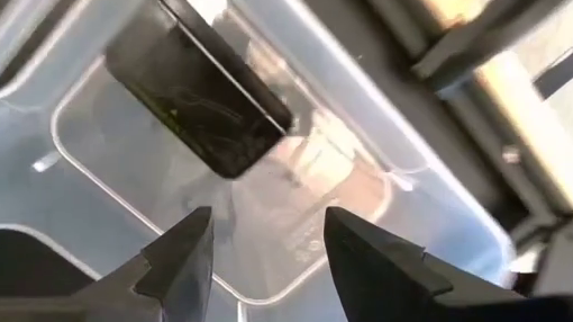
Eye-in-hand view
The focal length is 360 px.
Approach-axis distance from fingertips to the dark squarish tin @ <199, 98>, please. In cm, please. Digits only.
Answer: 9.1
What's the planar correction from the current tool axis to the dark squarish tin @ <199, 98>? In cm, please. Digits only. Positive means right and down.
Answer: -3.0, -1.9
